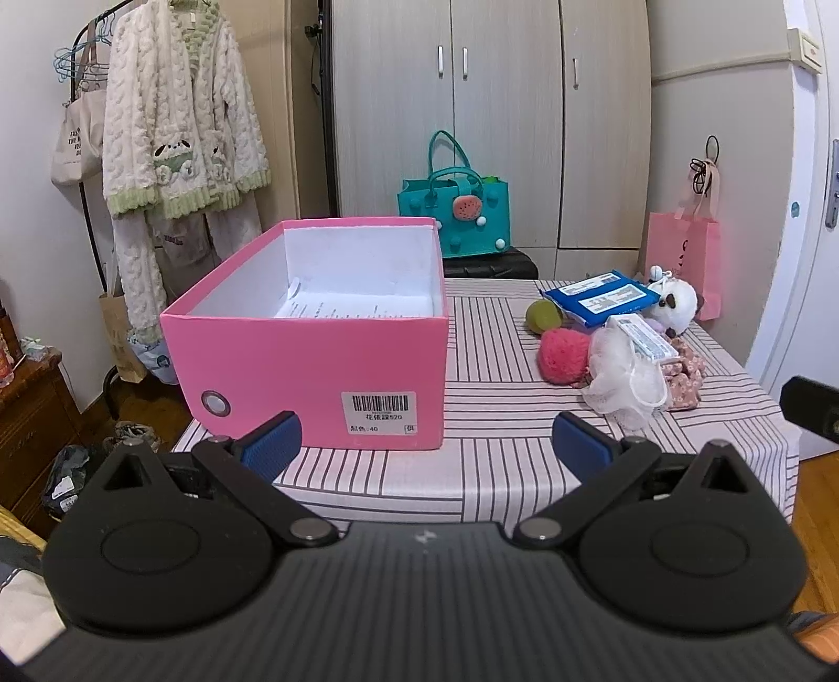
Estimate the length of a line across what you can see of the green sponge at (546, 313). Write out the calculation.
Actual size ≈ 3.9 cm
Edge pixels: (526, 323), (558, 309)
Size in pixels = √((558 - 526)² + (323 - 309)²) = 35 px
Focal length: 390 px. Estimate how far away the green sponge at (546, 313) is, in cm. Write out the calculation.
Depth = focal length × actual size / size in pixels = 390 × 3.9 / 35 = 43.5 cm
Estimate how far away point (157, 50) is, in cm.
60.2
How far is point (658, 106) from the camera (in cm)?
102.3
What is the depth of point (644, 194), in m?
1.171
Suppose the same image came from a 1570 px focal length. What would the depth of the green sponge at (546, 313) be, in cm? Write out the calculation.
Depth = focal length × actual size / size in pixels = 1570 × 3.9 / 35 = 174.9 cm
